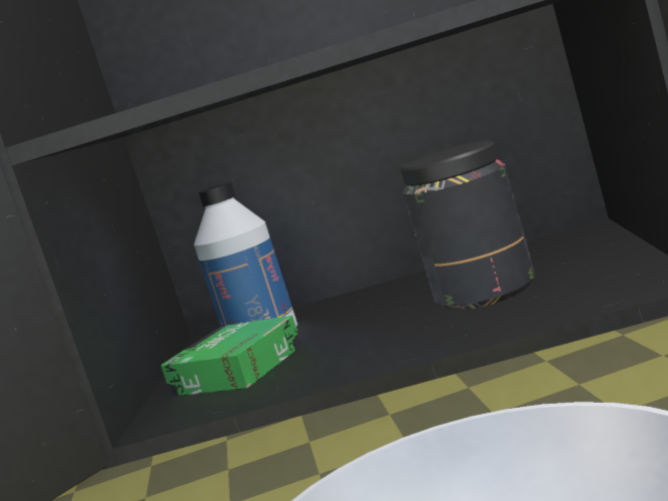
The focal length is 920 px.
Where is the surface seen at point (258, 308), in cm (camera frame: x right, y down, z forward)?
(-6.5, 5.0, 79.2)

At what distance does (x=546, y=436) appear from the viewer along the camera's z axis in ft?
1.277

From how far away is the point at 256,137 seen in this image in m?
0.866

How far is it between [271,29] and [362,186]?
169 mm

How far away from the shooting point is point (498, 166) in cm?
70.0

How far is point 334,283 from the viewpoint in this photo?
0.890 metres

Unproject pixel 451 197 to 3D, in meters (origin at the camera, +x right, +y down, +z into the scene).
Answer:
(0.088, -0.039, 0.686)

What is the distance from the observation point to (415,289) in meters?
0.824

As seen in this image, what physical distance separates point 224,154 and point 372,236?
6.34 inches

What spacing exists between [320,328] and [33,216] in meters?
0.274

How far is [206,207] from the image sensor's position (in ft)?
2.630

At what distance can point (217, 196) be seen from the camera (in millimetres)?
792

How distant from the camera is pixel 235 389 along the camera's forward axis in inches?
27.07

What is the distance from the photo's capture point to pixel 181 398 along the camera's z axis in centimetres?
70.9

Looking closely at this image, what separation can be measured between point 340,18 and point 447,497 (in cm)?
55.3

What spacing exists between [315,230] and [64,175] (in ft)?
0.882

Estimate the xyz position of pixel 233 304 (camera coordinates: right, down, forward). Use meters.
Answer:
(-0.086, 0.046, 0.792)

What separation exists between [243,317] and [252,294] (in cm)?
2.2
